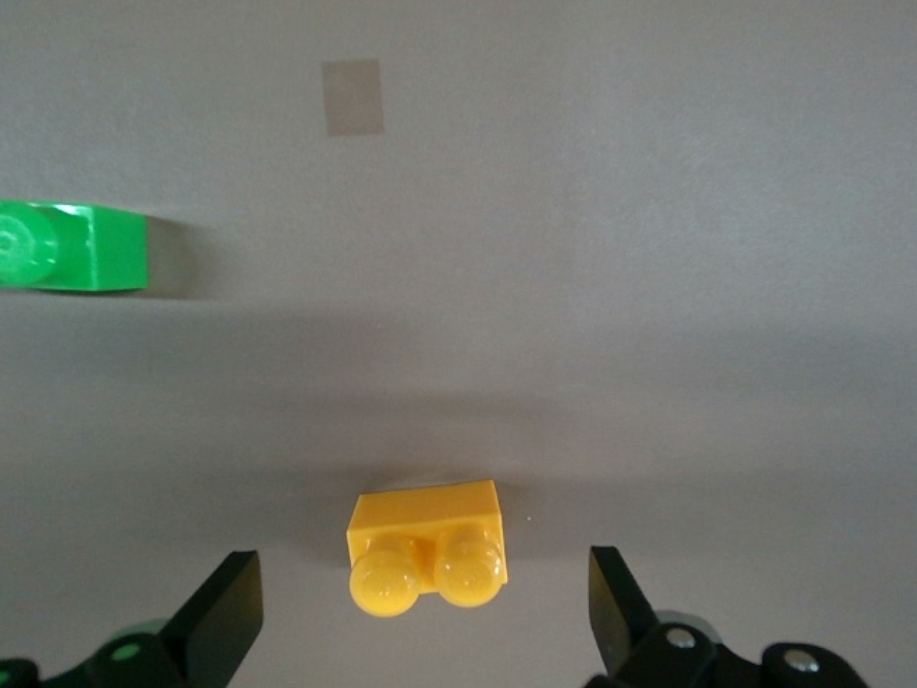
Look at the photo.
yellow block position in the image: (427, 543)
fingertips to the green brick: 0.159 meters.
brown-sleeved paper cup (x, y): Not in frame.
